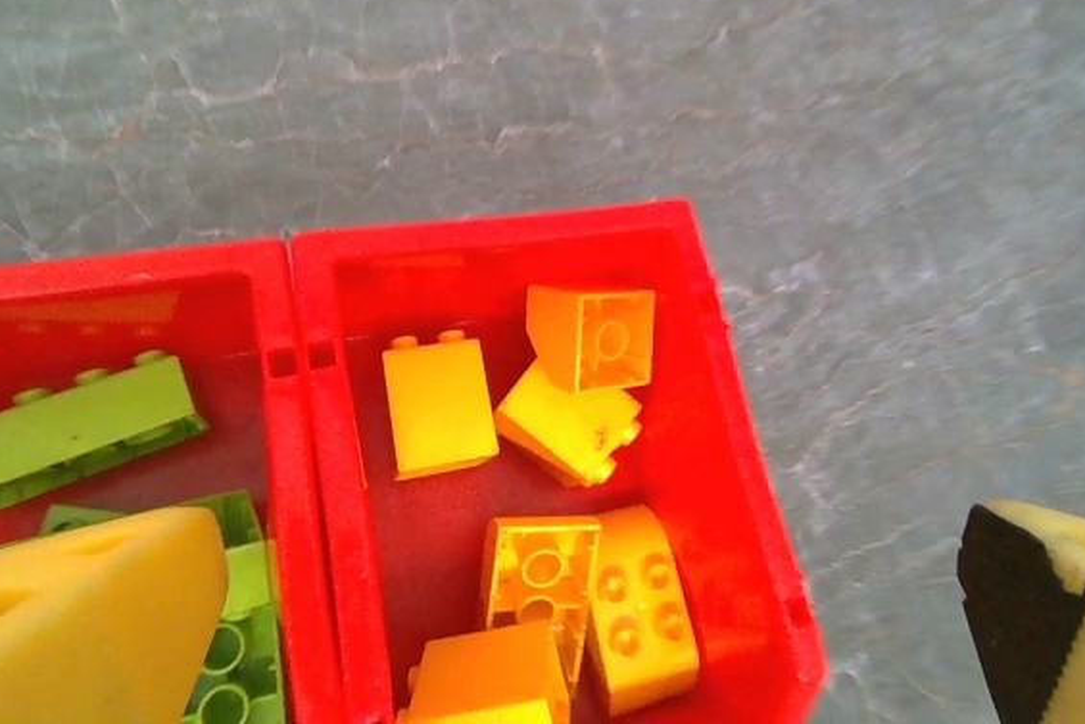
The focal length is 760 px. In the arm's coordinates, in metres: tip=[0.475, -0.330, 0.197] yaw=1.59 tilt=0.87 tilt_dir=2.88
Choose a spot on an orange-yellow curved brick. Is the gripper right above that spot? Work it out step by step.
Orange-yellow curved brick: at (642, 638)
Spot straight below the gripper: (428, 554)
Gap right in the picture ≈ 0.068 m
Gap up in the picture ≈ -0.025 m
Picture right, in the arm's axes = (cos(yaw), sin(yaw)) = (cos(1.59), sin(1.59)) = (-0.019, 1.000)
Picture up, in the arm's axes = (-sin(yaw), cos(yaw)) = (-1.000, -0.019)
Move = gap right × picture right + gap up × picture up = 0.068 × (-0.019, 1.000) + (-0.025) × (-1.000, -0.019) = (0.024, 0.068) m
Goal = tip + move = (0.475, -0.330) + (0.024, 0.068) = (0.499, -0.262) m
Length of the move = √(0.024² + 0.068²) = 0.072 m
Lined up (within 0.02 m)? 0.072 ≥ 0.02, so no
